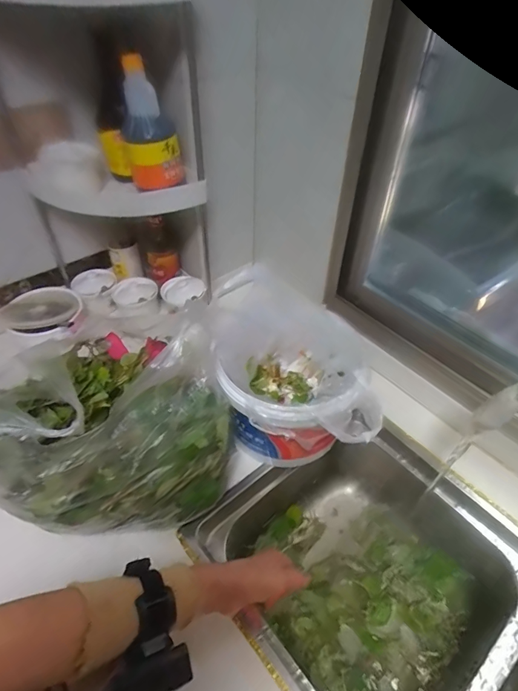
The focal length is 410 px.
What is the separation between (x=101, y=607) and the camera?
1.112 ft

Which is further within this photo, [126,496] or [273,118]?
[273,118]

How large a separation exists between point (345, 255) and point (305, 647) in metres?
0.67

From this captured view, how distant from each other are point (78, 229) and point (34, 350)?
299 mm

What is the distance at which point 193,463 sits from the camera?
53.8 centimetres

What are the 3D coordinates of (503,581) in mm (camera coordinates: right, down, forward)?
(398, 384, 672)

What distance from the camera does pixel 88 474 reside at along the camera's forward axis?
47.0 cm

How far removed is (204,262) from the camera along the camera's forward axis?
0.92m

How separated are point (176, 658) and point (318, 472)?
0.49 m

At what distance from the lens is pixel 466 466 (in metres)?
0.69

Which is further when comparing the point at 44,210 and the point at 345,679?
the point at 44,210

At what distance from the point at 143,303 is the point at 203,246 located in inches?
6.99

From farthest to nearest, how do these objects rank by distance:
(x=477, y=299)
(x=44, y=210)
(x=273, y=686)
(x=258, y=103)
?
1. (x=477, y=299)
2. (x=258, y=103)
3. (x=44, y=210)
4. (x=273, y=686)

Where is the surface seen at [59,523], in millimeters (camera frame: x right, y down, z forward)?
(-238, 212, 490)

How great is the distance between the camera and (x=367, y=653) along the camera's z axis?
25.47 inches

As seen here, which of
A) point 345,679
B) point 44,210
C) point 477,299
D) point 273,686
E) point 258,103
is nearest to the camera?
point 273,686

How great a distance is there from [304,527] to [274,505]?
7.1 cm

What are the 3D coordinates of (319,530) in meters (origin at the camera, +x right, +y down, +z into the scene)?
(0.113, 0.346, 0.771)

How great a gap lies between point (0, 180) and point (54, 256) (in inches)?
7.16

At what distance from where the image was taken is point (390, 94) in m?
0.60

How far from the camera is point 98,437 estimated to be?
0.45 m

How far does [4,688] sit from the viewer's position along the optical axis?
0.938ft

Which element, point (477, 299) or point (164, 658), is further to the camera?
point (477, 299)
